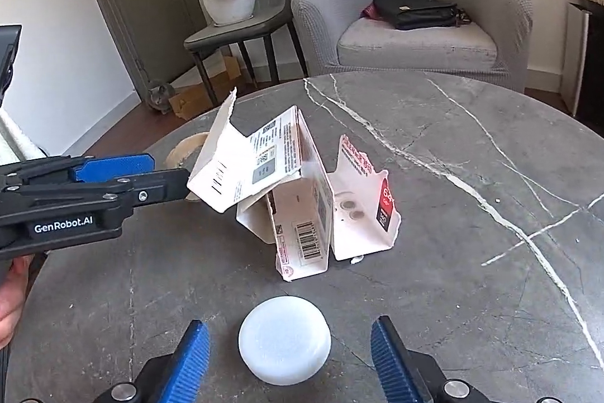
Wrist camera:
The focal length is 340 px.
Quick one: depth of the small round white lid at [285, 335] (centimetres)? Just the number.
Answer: 12.8
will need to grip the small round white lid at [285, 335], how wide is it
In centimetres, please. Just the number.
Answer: 3.5
